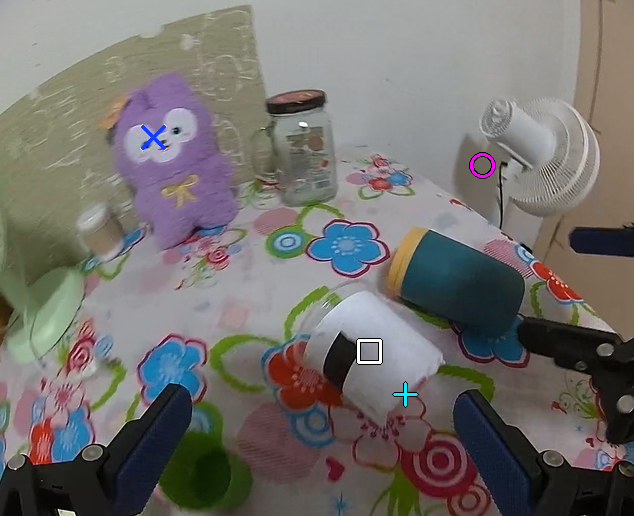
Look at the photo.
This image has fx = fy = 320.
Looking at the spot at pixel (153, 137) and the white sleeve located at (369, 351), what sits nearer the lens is the white sleeve located at (369, 351).
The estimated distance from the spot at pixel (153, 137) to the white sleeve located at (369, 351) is 34.2 cm.
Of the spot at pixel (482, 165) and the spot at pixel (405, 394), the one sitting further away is the spot at pixel (482, 165).
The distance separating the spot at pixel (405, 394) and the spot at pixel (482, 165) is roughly 79.9 cm.
